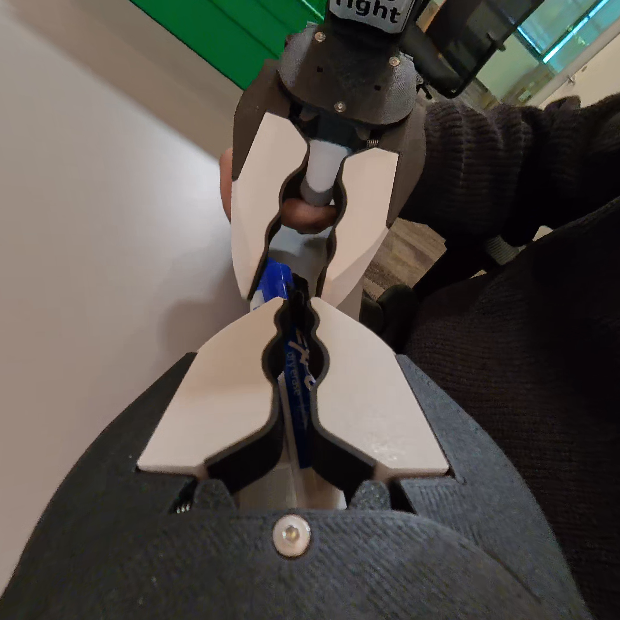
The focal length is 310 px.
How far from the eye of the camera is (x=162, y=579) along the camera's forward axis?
4.3cm

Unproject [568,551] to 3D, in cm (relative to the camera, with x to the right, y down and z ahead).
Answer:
(14.6, 13.8, 17.8)

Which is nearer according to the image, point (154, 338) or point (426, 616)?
point (426, 616)

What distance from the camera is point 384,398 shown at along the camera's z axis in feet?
0.261

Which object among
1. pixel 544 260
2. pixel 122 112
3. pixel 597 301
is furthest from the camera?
pixel 544 260

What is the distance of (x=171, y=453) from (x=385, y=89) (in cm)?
18.9

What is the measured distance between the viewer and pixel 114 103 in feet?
0.833

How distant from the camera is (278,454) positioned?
0.079m

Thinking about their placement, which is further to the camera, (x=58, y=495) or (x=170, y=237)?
(x=170, y=237)

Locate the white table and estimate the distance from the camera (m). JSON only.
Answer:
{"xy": [45, 232], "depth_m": 0.178}

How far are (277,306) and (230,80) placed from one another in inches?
14.36

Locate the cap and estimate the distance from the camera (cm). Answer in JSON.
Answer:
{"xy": [271, 280], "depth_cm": 16.1}

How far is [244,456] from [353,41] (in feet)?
0.672

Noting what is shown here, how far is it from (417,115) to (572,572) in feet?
0.862

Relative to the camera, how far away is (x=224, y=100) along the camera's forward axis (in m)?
0.338

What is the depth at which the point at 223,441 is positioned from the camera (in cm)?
6.7

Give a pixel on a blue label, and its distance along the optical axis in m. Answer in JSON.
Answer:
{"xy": [297, 393], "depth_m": 0.134}

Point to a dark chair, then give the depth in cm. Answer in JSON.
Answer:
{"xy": [489, 18], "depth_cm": 198.8}

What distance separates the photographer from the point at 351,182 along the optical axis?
15.7cm

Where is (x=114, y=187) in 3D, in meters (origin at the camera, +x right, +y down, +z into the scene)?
(-0.138, -0.085, 0.217)

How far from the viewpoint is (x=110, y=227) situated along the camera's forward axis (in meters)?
0.202
